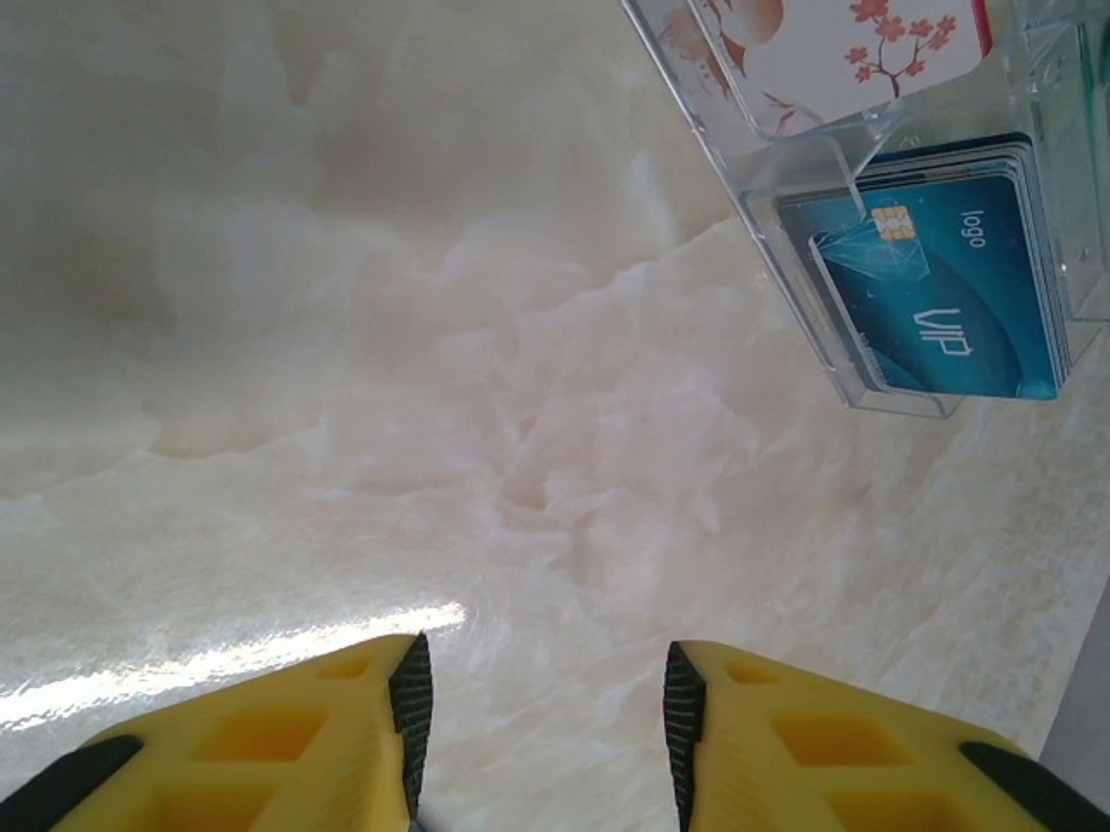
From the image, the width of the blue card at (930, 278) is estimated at 2.2 inches.
